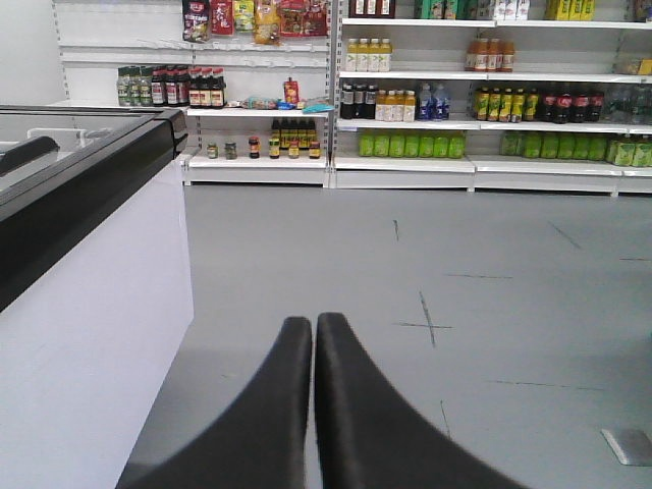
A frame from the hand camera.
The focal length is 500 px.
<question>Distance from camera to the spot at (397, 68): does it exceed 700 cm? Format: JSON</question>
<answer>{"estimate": false}</answer>
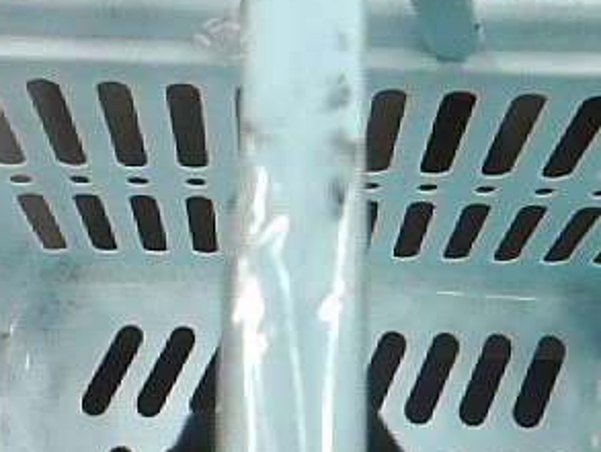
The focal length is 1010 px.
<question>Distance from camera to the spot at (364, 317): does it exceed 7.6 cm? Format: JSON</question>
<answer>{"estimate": true}</answer>
